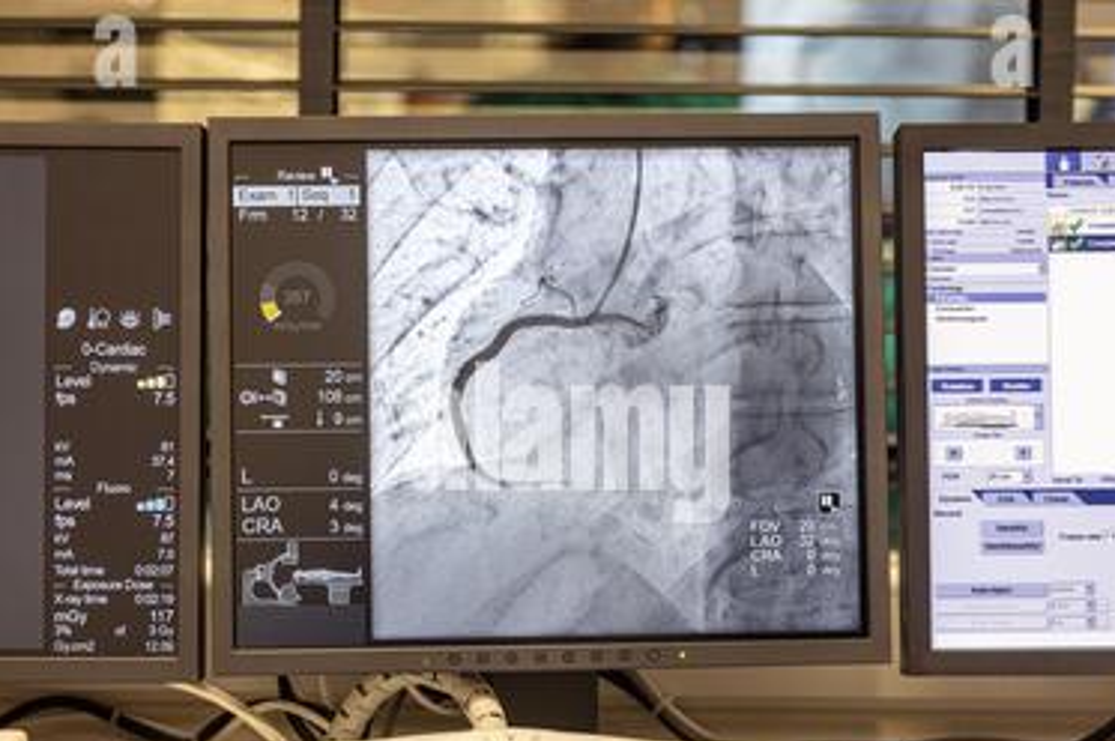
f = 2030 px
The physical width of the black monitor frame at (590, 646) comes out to 0.40 meters.
